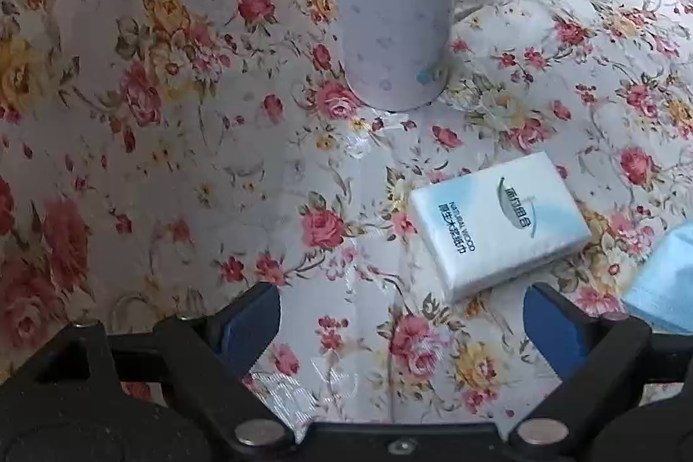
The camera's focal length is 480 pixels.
**Question:** Should someone behind the camera, looking the same way, grab the white tissue pack with their right or left hand to avoid reaching across their body?
**Answer:** right

**Question:** With the gripper at the image centre, which of its sides is more likely to bump the white tissue pack, right or left?
**Answer:** right

